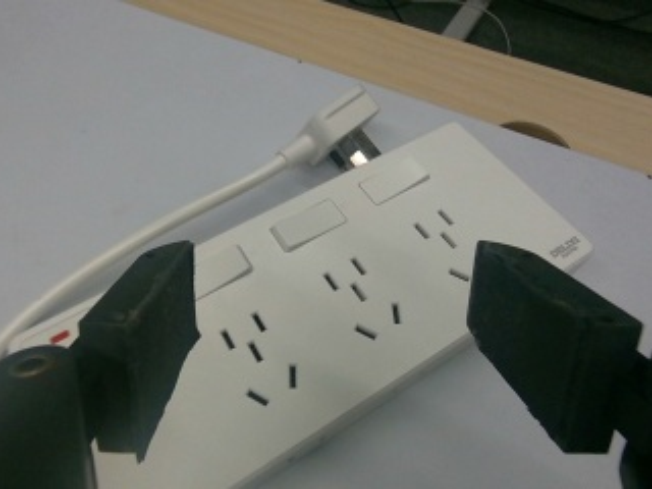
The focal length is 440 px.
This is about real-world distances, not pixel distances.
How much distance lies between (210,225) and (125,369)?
148 mm

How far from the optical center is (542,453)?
0.540ft

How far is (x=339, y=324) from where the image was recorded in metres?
0.16

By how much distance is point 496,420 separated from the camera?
169 mm

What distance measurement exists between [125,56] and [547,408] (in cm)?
29.6

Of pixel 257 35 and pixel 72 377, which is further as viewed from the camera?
pixel 257 35

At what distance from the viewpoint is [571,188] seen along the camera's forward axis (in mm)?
227

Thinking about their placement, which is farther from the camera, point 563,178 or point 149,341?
point 563,178

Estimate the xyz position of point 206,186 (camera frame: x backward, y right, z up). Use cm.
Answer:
(-22.1, -6.1, 3.0)

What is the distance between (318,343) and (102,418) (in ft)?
0.31

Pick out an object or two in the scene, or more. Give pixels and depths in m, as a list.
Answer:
- strip [351, 306]: 0.163 m

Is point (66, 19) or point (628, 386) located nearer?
point (628, 386)

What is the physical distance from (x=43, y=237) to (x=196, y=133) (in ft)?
0.31

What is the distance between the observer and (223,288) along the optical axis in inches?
6.47

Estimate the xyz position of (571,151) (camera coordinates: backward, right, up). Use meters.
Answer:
(-0.239, 0.127, 0.048)

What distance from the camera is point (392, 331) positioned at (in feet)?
0.52

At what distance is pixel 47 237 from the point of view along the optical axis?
201 millimetres

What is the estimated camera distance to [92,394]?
0.07 m
